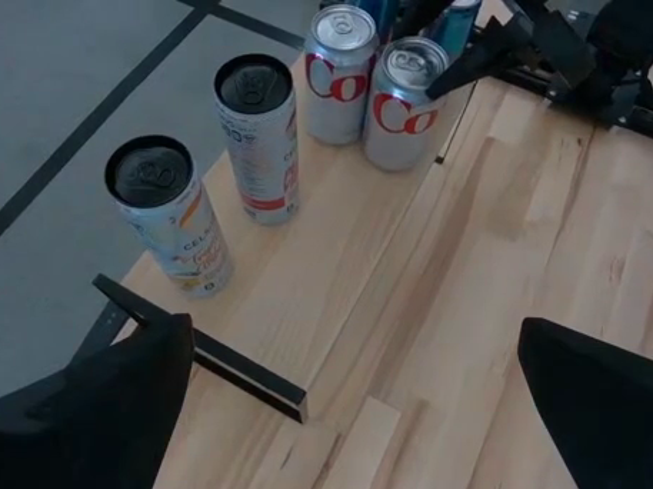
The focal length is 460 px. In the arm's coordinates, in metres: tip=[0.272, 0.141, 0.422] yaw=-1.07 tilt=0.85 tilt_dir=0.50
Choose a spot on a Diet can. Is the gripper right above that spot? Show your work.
Diet can: at (342, 42)
Spot straight below the gripper: (337, 475)
Gap right in the picture ≈ 0.000 m
Gap up in the picture ≈ 0.304 m
Picture right, in the arm's axes = (cos(yaw), sin(yaw)) = (cos(-1.07), sin(-1.07)) = (0.480, -0.877)
Picture up, in the arm's axes = (-sin(yaw), cos(yaw)) = (0.877, 0.480)
Move = gap right × picture right + gap up × picture up = 0.000 × (0.480, -0.877) + 0.304 × (0.877, 0.480) = (0.267, 0.146) m
Target = tip + move = (0.272, 0.141) + (0.267, 0.146) = (0.539, 0.287) m
Length of the move = √(0.267² + 0.146²) = 0.304 m
Lined up (within 0.02 m)? 0.304 ≥ 0.02, so no
